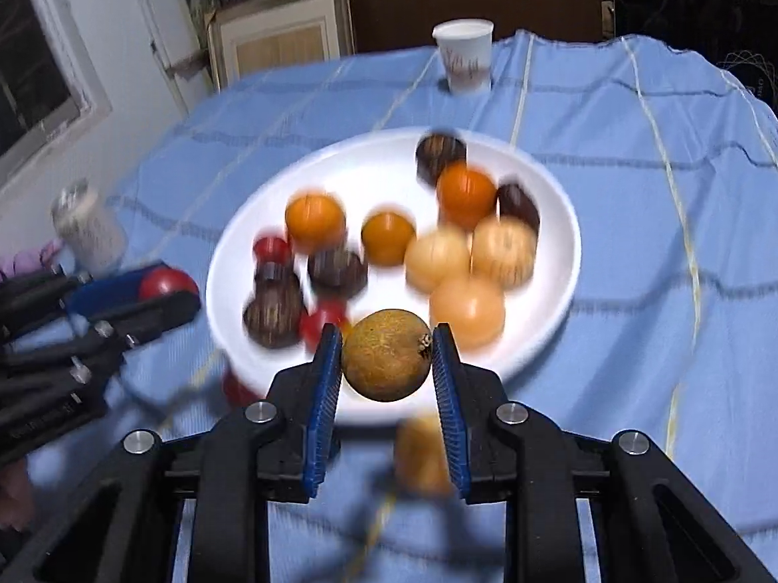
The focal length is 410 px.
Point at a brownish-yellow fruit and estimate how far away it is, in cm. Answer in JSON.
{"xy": [387, 355], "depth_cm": 10.7}
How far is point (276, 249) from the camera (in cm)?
28.7
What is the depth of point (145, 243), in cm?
38.8
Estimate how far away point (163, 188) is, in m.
0.460
